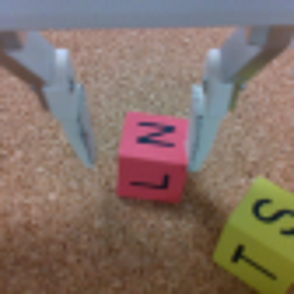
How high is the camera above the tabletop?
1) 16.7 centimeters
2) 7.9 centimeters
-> 1
